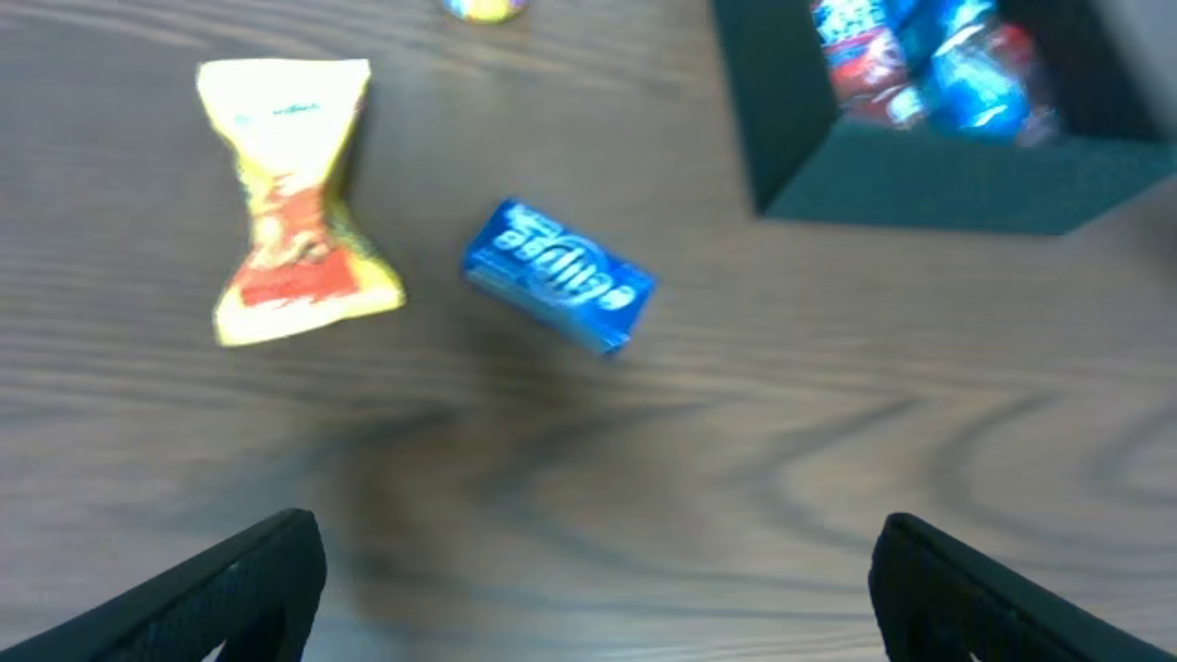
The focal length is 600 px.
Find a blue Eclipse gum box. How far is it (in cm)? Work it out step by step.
Location: (534, 263)
Endpoints: (481, 233), (637, 319)
Apparent span = √((637 - 481)² + (319 - 233)²) = 178 px
Physical span ≈ 7.5 cm
Distance = focal length · physical span / apparent span = 600 · 7.5 / 178 = 25.3 cm
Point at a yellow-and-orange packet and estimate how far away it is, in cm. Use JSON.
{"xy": [313, 282], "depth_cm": 22.8}
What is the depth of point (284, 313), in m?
0.23
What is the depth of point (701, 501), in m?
0.25
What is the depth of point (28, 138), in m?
0.25
